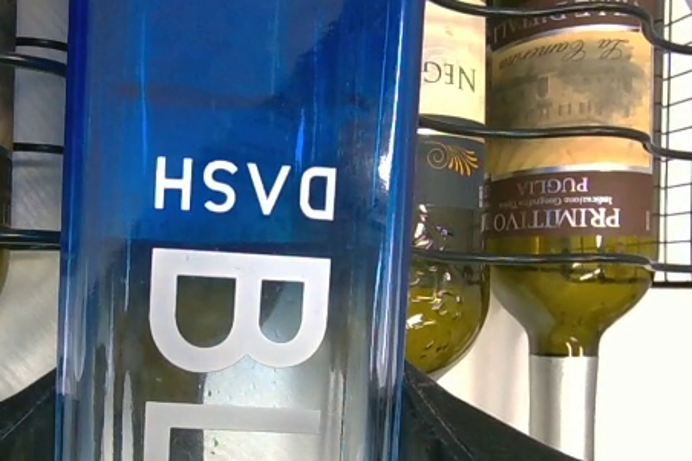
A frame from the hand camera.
Would a stick that only spans the distance from the camera to the blue bottle near [244, 45] be long enough to touch the wine bottle near [449, 293] from the camera?

no

Which sideways nudge to the blue bottle near [244, 45] is the risky one with the wine bottle near [449, 293] nearby, right or left from the camera's view?

right

Should the photographer's focus distance for the blue bottle near [244, 45] be set nearer or farther compared with that for the wine bottle near [449, 293]?

nearer

If the blue bottle near [244, 45] were knocked directly away from the wine bottle near [449, 293], would it slide toward the left or right edge of the picture?

left

